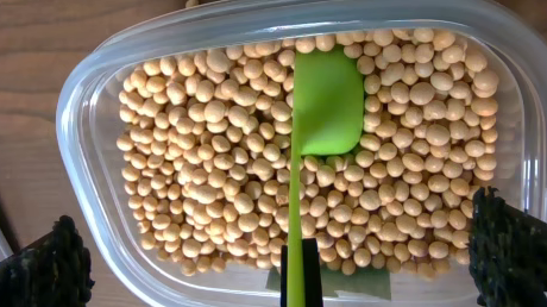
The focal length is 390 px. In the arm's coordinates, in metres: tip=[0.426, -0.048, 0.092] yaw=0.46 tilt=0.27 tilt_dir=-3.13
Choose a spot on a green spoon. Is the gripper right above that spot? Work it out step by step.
Green spoon: at (327, 130)
Going straight down, the gripper lands at: (298, 159)
Offset right in the image: about 0.010 m
Offset up in the image: about 0.013 m
Image right, in the arm's axes = (cos(yaw), sin(yaw)) = (cos(0.46), sin(0.46)) = (0.896, 0.444)
Image up, in the arm's axes = (-sin(yaw), cos(yaw)) = (-0.444, 0.896)
Move = offset right * image right + offset up * image up = 0.010 * (0.896, 0.444) + 0.013 * (-0.444, 0.896) = (0.003, 0.016) m
New position = tip + move = (0.426, -0.048) + (0.003, 0.016) = (0.429, -0.032) m
Distance to move = sqrt(0.003^2 + 0.016^2) = 0.016 m
Lined up (within 0.02 m)? 0.016 < 0.02, so yes
